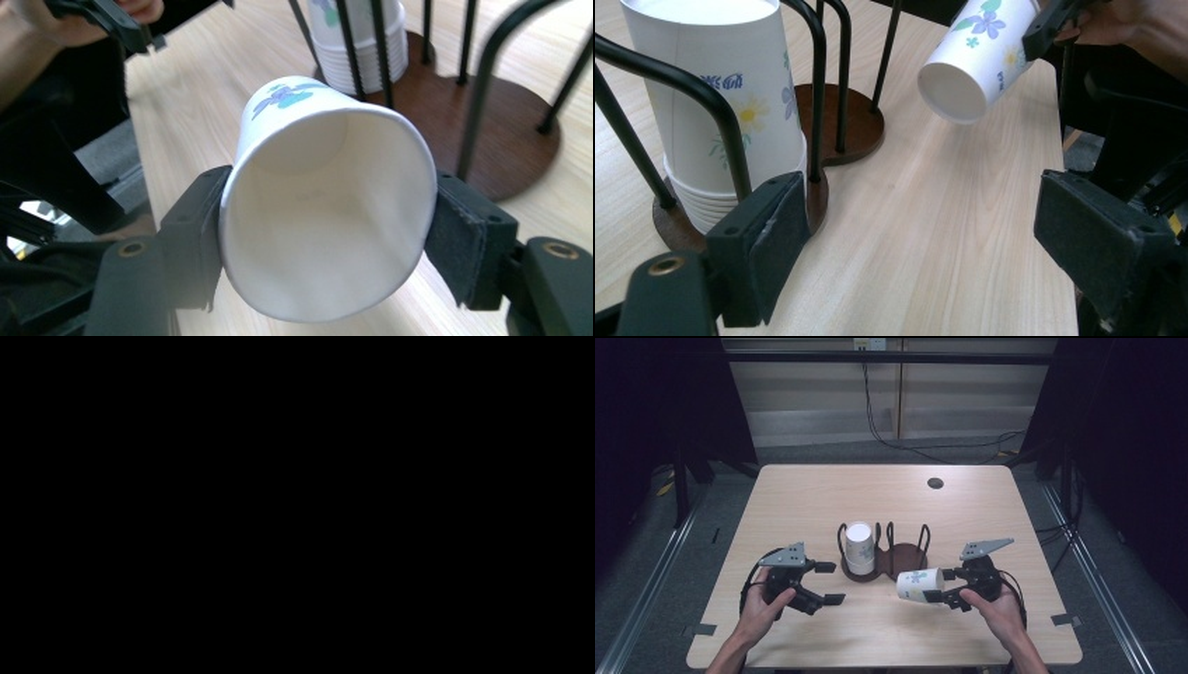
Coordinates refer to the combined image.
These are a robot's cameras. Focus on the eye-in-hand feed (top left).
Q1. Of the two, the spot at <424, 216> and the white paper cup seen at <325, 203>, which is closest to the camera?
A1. The spot at <424, 216> is in front.

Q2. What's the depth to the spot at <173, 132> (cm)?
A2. That's 33.1 centimeters.

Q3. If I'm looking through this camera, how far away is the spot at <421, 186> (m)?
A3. Somewhere near 0.087 meters.

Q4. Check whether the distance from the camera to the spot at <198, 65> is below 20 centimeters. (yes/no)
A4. No

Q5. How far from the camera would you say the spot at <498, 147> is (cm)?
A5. Roughly 18.9 centimeters from the viewpoint.

